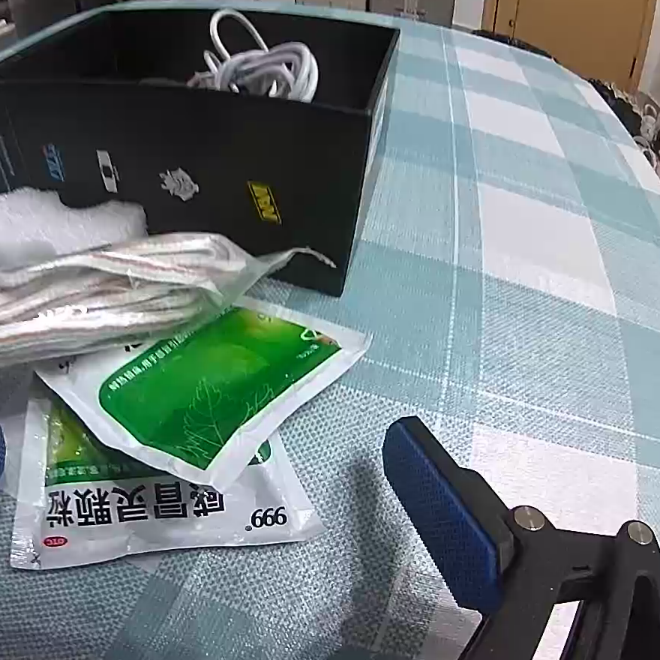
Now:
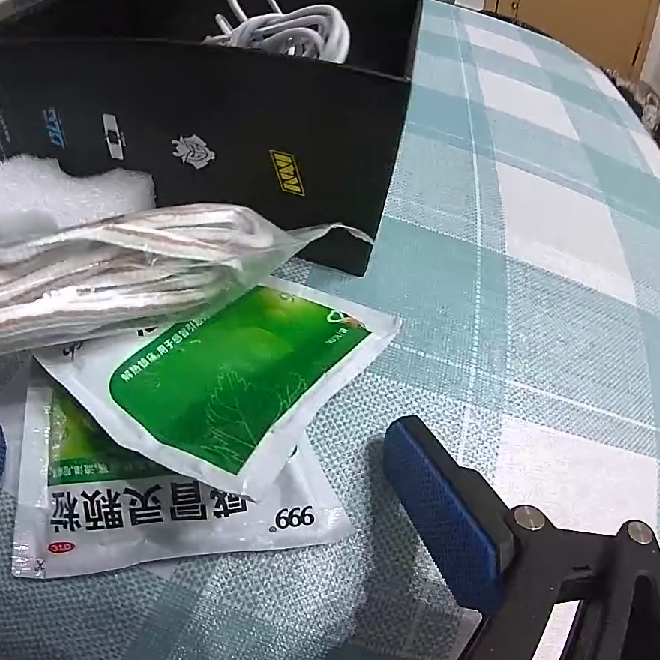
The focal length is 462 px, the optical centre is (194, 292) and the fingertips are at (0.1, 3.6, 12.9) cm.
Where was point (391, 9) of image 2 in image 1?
[366, 43]
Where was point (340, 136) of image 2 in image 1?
[310, 168]
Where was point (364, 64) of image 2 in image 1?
[333, 100]
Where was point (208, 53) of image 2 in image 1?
[189, 94]
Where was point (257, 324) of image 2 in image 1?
[235, 341]
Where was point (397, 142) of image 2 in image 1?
[362, 172]
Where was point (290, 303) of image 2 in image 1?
[267, 322]
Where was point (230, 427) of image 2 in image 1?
[204, 431]
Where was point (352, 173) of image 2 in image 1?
[323, 202]
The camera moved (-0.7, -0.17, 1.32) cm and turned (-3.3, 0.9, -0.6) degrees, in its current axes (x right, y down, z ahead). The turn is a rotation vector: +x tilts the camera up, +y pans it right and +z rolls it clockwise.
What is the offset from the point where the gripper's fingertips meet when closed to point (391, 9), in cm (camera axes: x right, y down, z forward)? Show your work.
Match in image 1: (366, 43)
Lens distortion: too large to triangulate
Depth ≈ 16.9 cm
Right of the camera ≈ 9.1 cm
Down from the camera ≈ -13.1 cm
Offset = (right, down, depth) - fingertips = (9.1, -13.1, 16.9) - (0.1, 3.6, 12.9) = (9.0, -16.7, 4.0) cm
Between the fingers? no
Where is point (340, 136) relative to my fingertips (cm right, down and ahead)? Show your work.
Match in image 1: (310, 168)
Lens distortion: too large to triangulate
Depth ≈ 11.8 cm
Right of the camera ≈ 4.0 cm
Down from the camera ≈ -4.3 cm
Offset = (right, down, depth) - fingertips = (4.0, -4.3, 11.8) - (0.1, 3.6, 12.9) = (3.9, -7.9, -1.1) cm
Between the fingers? no
